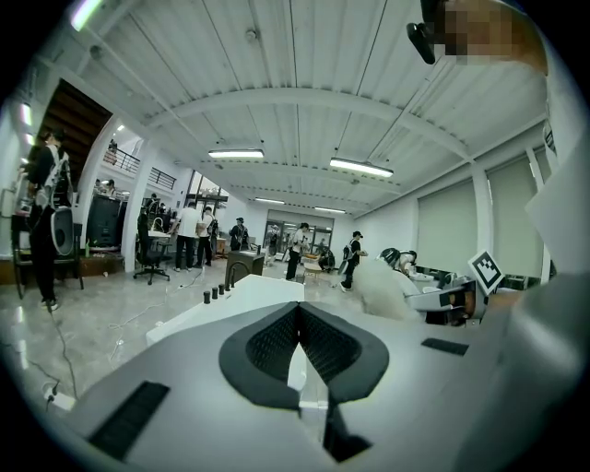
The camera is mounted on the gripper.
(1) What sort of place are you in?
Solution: You are in a large indoor workspace with several people in it.
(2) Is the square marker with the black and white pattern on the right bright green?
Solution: No, it's black and white
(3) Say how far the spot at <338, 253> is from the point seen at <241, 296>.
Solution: 4.75 meters.
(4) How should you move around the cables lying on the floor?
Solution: Slowly, without snagging them
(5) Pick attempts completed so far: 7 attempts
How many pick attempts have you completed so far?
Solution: I have completed 7 attempts so far.
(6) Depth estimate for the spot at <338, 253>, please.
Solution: 5.42 meters.
